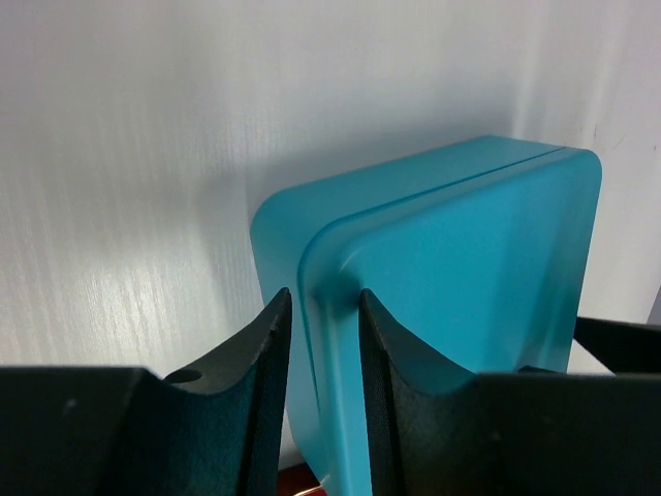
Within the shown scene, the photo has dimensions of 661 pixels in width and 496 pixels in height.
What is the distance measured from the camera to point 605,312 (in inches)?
17.55

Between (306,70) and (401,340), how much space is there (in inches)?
5.11

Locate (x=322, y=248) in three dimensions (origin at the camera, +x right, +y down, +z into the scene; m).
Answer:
(-0.003, -0.001, 0.140)

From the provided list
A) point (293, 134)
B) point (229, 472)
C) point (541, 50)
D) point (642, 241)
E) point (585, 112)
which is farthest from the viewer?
point (642, 241)

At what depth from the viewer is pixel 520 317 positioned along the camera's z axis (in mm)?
215

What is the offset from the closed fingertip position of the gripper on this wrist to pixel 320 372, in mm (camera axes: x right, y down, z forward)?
(-1, 29, 7)

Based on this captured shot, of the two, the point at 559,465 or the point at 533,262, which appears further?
the point at 533,262

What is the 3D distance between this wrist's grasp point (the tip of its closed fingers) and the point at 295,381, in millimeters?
59

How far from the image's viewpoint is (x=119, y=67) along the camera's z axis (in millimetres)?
141

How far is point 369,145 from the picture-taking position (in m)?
0.206

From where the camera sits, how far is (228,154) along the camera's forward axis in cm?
17.1

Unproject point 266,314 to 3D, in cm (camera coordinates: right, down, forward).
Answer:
(-1.9, 1.9, 11.8)

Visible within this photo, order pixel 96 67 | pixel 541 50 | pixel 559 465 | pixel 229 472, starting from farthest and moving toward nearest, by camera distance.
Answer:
1. pixel 541 50
2. pixel 96 67
3. pixel 229 472
4. pixel 559 465

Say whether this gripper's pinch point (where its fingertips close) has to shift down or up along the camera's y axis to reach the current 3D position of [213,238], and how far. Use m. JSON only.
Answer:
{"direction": "up", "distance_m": 0.024}

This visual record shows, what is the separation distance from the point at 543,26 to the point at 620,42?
92 mm

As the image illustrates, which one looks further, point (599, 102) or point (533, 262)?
point (599, 102)

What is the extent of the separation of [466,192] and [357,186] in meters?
0.047

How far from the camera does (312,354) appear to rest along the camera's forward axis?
15.7 centimetres

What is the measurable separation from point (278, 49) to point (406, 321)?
12.4 cm

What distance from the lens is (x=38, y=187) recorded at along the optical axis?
14.1 centimetres

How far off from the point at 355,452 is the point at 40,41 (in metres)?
0.190

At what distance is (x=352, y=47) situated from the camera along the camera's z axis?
18.3cm

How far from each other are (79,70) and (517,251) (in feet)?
0.635

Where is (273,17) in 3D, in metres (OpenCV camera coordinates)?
(-0.023, -0.093, 0.161)

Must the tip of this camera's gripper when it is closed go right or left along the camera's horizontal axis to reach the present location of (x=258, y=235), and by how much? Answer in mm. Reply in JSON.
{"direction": "left", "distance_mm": 29}

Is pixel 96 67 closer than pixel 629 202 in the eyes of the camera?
Yes

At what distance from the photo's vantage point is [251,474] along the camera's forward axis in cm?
7.2
